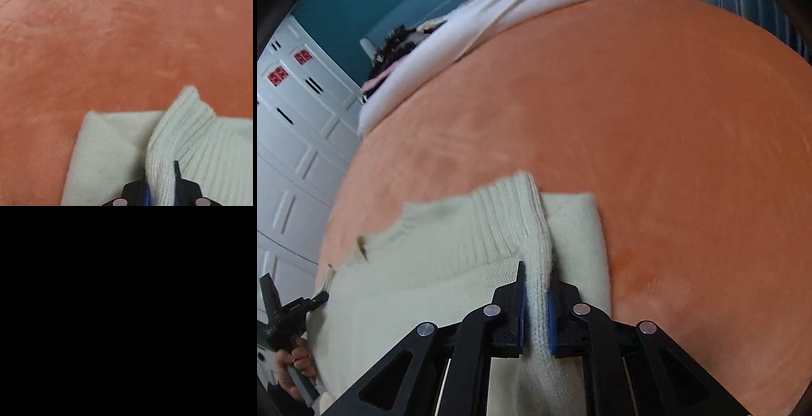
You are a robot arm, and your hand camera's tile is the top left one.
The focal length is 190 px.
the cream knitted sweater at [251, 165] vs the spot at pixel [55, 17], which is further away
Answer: I think the spot at pixel [55, 17].
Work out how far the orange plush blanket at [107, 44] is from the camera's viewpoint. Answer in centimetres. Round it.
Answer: About 20cm.
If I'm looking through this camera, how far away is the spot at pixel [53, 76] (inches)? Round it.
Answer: It's roughly 7in from the lens.
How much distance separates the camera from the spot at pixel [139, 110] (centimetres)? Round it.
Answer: I'd estimate 16cm.
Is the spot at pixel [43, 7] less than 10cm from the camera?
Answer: no
